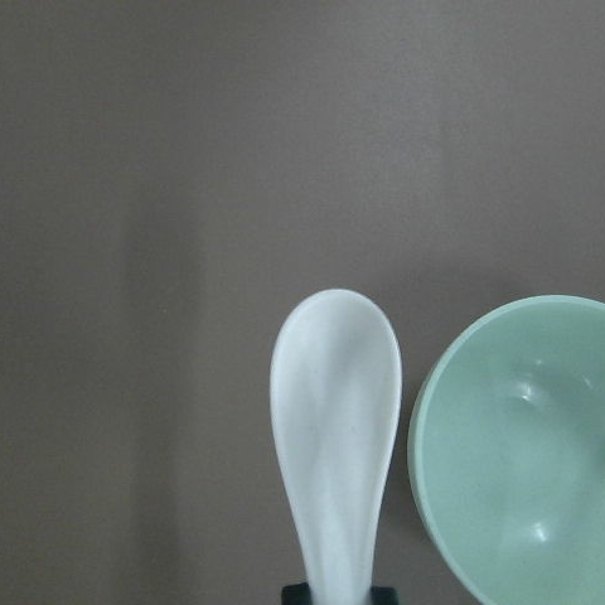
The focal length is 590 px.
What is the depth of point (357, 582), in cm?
14.6
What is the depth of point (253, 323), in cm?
28.3
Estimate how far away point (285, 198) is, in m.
0.298
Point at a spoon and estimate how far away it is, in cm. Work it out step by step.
Pixel: (337, 377)
Opposite edges: (276, 447), (392, 447)
Apparent size = 392 − 276 = 116 px
True size ≈ 3.4 cm
Depth = focal length × true size ÷ apparent size = 590 × 3.4 ÷ 116 = 17.3 cm
